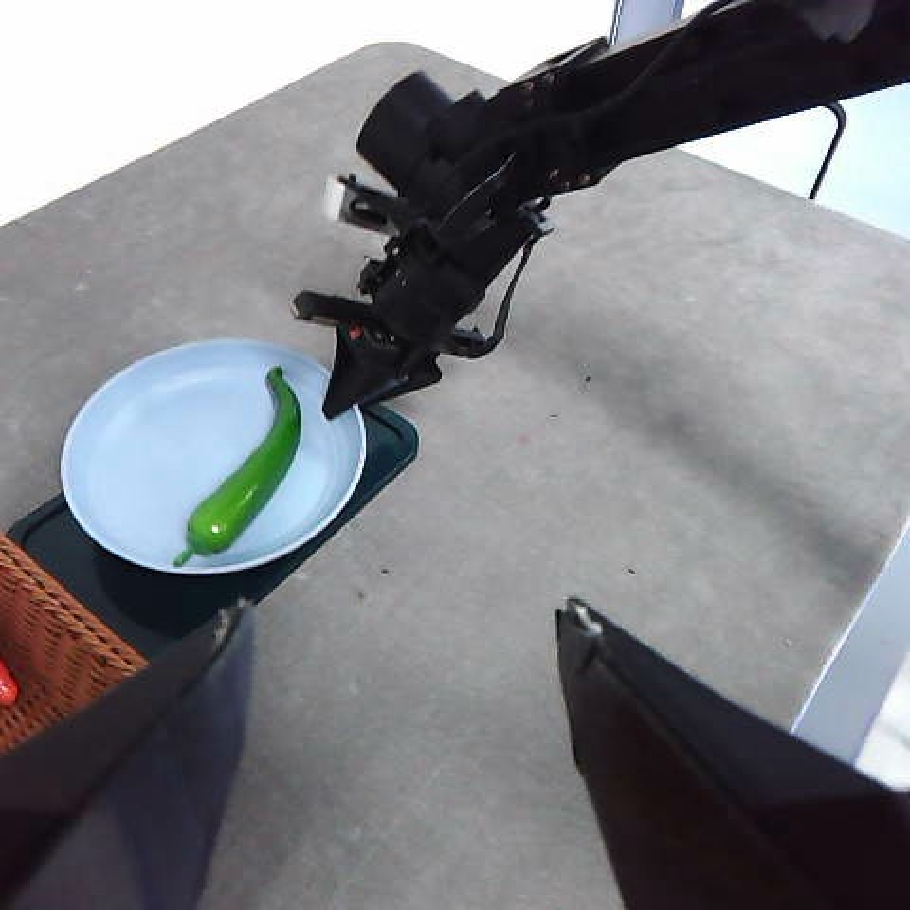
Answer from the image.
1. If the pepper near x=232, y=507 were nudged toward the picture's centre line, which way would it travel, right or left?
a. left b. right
b. right
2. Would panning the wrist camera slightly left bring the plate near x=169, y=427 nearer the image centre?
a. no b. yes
b. yes
